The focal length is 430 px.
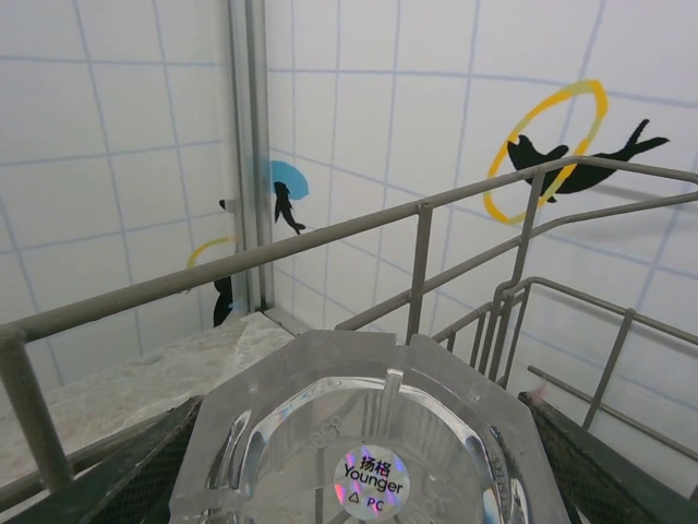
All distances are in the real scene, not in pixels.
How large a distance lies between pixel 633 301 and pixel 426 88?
0.21 m

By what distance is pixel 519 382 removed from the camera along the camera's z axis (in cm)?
34.3

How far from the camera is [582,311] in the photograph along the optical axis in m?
0.29

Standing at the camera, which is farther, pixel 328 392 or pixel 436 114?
pixel 436 114

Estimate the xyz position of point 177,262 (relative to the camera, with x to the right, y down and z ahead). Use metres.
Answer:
(-0.208, 0.000, 0.503)

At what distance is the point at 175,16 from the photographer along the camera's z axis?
0.41 meters

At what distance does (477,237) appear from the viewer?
0.34 m

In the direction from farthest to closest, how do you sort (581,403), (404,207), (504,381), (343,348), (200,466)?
1. (504,381)
2. (581,403)
3. (404,207)
4. (343,348)
5. (200,466)

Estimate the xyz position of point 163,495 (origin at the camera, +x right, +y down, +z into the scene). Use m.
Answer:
(-0.027, 0.033, 0.060)

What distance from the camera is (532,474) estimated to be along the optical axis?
0.07 metres

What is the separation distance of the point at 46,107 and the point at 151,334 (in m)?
0.27

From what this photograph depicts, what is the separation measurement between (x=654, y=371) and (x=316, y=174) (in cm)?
33.9

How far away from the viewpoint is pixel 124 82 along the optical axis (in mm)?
403

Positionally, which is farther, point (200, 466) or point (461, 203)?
point (461, 203)

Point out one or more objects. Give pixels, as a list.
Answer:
- clear glass (327,415)

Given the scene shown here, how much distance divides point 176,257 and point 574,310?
41.8 cm

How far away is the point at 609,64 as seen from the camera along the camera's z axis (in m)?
0.24

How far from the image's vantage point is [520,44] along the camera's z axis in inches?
10.88
